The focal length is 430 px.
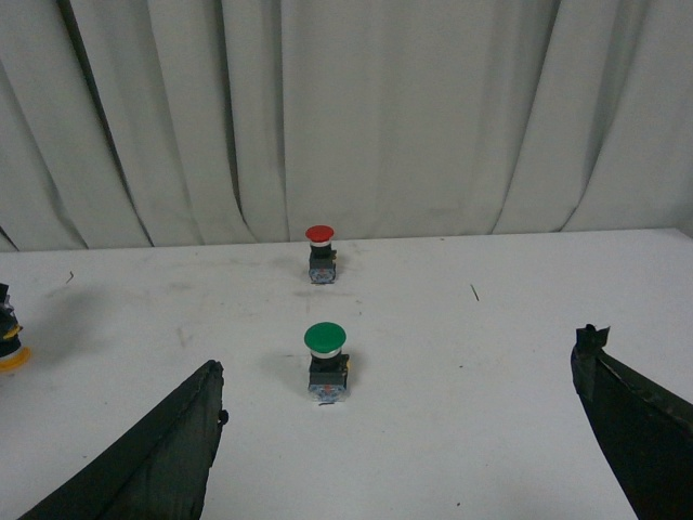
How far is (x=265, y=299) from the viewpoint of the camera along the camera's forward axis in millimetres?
587

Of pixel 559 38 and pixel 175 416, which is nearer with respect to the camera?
pixel 175 416

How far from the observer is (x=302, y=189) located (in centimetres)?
65.6

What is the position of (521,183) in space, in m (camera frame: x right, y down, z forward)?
(0.268, -0.126, 0.661)

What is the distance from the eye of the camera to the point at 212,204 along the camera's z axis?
2.184 feet

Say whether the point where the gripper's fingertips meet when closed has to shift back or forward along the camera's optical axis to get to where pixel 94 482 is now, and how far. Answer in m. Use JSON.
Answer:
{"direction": "back", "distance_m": 0.036}

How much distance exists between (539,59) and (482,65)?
0.08 m

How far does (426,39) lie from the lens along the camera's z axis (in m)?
0.54

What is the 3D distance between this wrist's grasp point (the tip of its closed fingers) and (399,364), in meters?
0.39

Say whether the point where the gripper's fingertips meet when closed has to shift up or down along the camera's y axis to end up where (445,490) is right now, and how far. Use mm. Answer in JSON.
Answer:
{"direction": "down", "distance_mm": 161}

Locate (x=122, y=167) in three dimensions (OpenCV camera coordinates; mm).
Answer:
(-327, -143, 624)

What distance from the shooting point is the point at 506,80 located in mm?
579

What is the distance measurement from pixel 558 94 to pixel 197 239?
587mm

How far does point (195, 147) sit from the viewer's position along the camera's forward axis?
602mm

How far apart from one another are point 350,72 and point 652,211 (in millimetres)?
554

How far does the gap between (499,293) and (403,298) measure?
0.433 ft

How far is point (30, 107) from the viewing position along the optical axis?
0.57 meters

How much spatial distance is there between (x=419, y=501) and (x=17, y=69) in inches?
26.86

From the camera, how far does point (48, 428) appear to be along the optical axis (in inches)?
16.36

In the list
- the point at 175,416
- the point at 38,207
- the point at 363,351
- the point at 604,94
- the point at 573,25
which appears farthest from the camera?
the point at 38,207

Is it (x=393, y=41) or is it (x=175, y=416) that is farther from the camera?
(x=393, y=41)

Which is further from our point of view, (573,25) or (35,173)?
(35,173)

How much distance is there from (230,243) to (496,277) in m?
0.43

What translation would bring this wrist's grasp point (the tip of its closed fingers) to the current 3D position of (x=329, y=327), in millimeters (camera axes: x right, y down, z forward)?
(-25, 36, 309)

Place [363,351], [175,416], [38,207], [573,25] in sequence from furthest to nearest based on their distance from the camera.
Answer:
[38,207]
[573,25]
[363,351]
[175,416]

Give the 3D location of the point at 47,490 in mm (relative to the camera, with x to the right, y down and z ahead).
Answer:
(-254, 190, 362)

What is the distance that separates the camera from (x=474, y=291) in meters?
0.59
